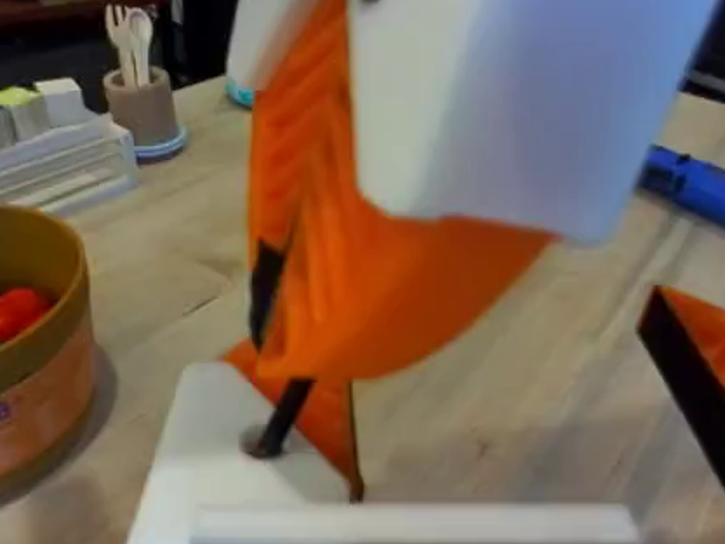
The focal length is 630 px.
Operator: From the camera, how far is pixel column 101, row 411? No need to be exact. Reply in plain English.
Robot: Looks like 353 mm.
Operator: depth check: the white holder at column 212, row 471 vs pixel column 576, row 53, which is farther
Reply in plain English.
Robot: The white holder at column 212, row 471 is farther.
Operator: Order the bucket at column 21, row 374 and the screw at column 287, row 417 by distance to the camera: which is closest? Reply in plain English.
Robot: The screw is the nearer one.
Operator: distance the white holder at column 212, row 471 and pixel column 579, row 273
No need to be exact. Reply in plain English.
Robot: Best guess: 437 mm.
Operator: Identify whichever of pixel column 129, row 395 and pixel column 633, row 105 lies farther from the camera. Reply in plain English.
Robot: Probably pixel column 129, row 395.
